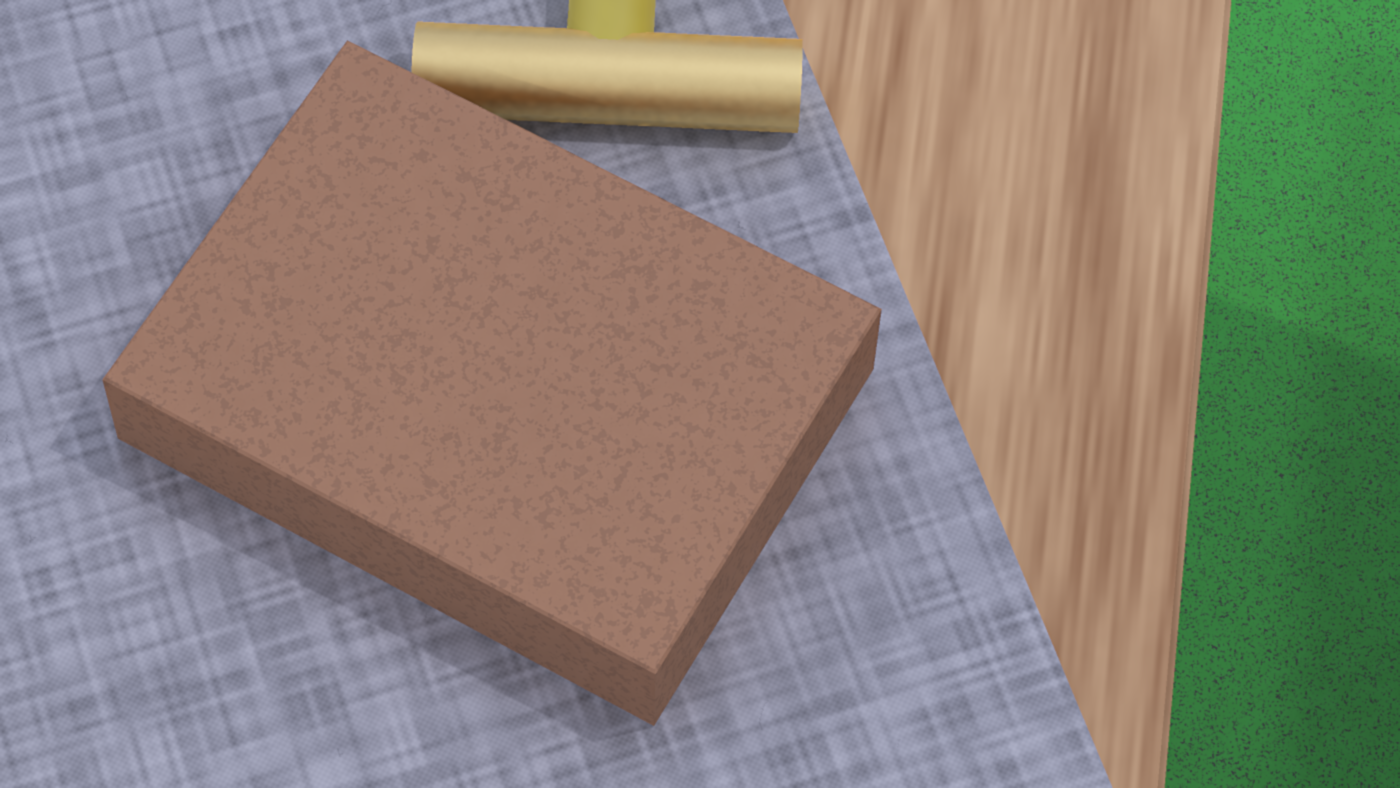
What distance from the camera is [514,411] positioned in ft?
3.29

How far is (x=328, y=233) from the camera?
102.7cm

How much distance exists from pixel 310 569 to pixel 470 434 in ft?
0.20

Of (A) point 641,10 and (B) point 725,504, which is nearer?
(B) point 725,504

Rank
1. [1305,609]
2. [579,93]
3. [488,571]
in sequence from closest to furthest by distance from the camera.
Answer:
[488,571]
[579,93]
[1305,609]

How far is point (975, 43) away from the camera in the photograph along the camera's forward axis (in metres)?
1.10

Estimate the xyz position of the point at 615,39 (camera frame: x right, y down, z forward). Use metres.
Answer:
(-0.024, -0.100, 1.071)

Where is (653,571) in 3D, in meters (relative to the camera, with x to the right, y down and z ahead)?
(-0.012, 0.046, 0.984)

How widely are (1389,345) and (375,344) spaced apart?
1.07 m

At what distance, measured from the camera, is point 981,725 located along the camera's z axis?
1.01m

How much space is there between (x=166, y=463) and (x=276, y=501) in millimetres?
40

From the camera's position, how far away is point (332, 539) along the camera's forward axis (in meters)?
1.01

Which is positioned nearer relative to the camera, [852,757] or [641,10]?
[852,757]

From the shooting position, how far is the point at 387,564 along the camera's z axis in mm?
1009

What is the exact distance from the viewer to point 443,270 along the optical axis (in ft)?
3.36

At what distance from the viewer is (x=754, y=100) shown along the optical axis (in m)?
1.07

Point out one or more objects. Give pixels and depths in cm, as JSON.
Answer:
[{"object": "hammer", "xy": [616, 71], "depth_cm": 106.7}]

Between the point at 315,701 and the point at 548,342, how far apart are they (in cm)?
11.4
